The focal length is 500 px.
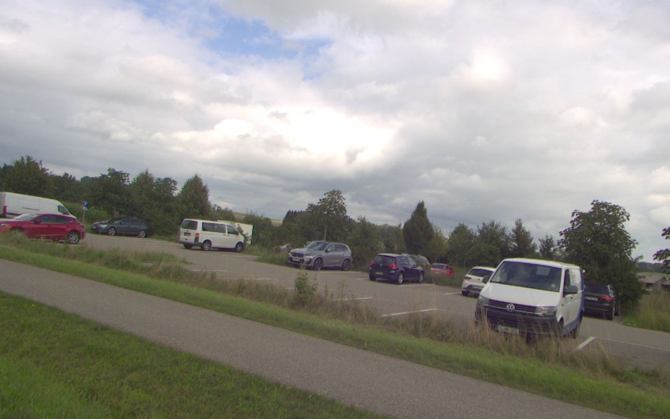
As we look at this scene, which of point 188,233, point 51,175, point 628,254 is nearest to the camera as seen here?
point 628,254

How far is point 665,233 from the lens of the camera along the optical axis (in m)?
19.8

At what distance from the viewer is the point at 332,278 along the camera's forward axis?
24294 millimetres

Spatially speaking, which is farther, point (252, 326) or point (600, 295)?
point (600, 295)

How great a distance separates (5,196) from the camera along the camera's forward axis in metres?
49.7

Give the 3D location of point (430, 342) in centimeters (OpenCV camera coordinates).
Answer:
(188, 252, 954)

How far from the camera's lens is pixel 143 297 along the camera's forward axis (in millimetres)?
11524

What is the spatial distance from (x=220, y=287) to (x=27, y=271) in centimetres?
475

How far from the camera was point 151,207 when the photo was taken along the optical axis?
155 feet

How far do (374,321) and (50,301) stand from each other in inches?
261

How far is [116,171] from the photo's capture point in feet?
145

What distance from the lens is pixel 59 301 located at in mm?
10054

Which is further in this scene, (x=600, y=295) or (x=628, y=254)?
(x=628, y=254)

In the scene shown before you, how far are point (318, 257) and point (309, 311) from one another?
15325 millimetres

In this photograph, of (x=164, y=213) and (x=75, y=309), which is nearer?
(x=75, y=309)

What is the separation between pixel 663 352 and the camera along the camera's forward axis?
1198 cm

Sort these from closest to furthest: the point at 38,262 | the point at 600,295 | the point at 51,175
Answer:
the point at 38,262 < the point at 600,295 < the point at 51,175

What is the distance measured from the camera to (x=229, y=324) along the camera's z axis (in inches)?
370

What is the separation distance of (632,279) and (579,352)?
1647 cm

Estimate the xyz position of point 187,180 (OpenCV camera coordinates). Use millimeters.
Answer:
(-17257, -3158, 62120)

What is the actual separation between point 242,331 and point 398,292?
12.6 meters

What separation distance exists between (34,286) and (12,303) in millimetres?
2233

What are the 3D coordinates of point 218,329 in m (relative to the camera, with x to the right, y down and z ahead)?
(-2.02, 2.03, 8.90)
